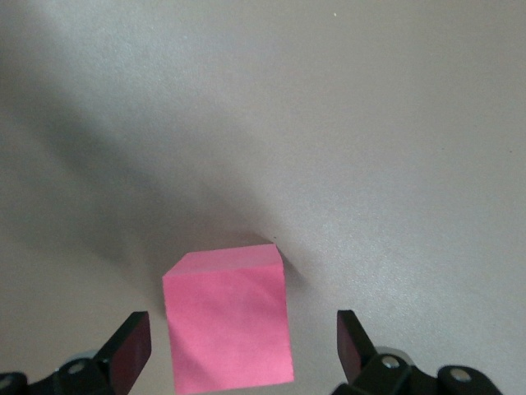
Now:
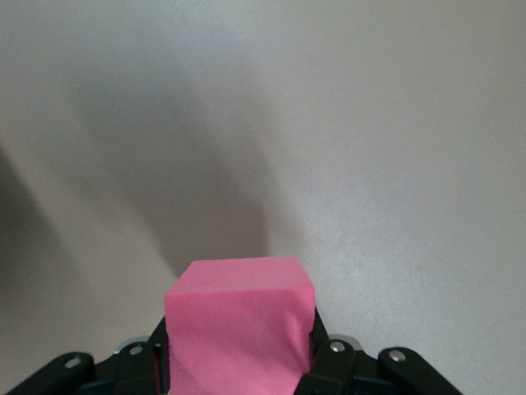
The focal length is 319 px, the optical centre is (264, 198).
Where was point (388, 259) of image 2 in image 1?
[377, 287]
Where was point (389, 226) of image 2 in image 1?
[368, 252]
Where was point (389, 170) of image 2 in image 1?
[350, 196]
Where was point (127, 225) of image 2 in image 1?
[97, 331]
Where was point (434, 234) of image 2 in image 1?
[416, 247]
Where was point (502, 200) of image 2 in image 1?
[472, 192]
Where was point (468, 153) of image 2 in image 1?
[423, 156]
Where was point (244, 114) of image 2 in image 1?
[186, 183]
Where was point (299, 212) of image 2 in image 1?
hidden
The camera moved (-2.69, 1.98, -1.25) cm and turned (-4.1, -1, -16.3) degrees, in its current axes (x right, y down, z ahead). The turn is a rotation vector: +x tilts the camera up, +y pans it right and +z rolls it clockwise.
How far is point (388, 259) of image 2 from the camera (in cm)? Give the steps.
In image 1: (377, 287)
Lens distortion: small
With the camera's turn undone = (377, 287) rotated by (4.1, 1, 16.3) degrees = (355, 292)
Parallax in x = 355 − 388 = -33 px
Pixels from centre = 355 − 264 = 91 px
Depth = (focal length × move right − pixels from centre × move ahead) ÷ parallax = (319 × (-2.69) − 91 × (-1.25)) ÷ (-33) = (-858.11 − (-113.75)) ÷ (-33) = -744.36 ÷ (-33) = 22.6 cm
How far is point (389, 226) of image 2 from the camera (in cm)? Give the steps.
In image 1: (368, 252)
Lens distortion: small
With the camera's turn undone = (368, 252) rotated by (4.1, 1, 16.3) degrees = (357, 257)
Parallax in x = 357 − 389 = -32 px
Pixels from centre = 357 − 264 = 93 px
Depth = (focal length × move right − pixels from centre × move ahead) ÷ parallax = (319 × (-2.69) − 93 × (-1.25)) ÷ (-32) = (-858.11 − (-116.25)) ÷ (-32) = -741.86 ÷ (-32) = 23.2 cm
